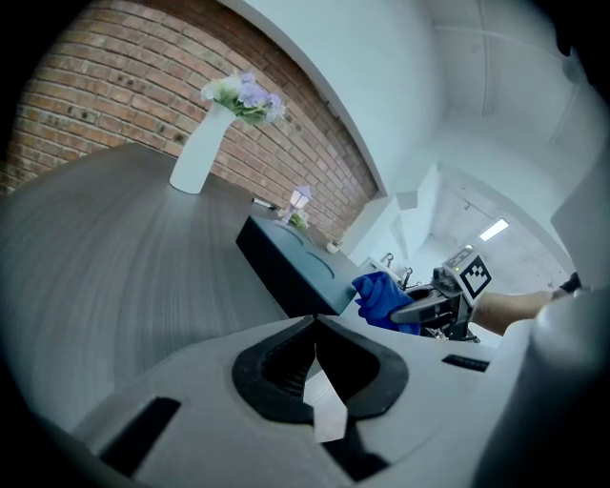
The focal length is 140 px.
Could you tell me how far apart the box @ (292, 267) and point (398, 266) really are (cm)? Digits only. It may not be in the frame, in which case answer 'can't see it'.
408.6
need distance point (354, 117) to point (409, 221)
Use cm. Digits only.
191.1
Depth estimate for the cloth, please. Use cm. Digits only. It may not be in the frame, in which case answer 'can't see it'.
21.0
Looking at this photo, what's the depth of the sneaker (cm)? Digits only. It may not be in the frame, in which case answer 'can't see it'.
can't see it
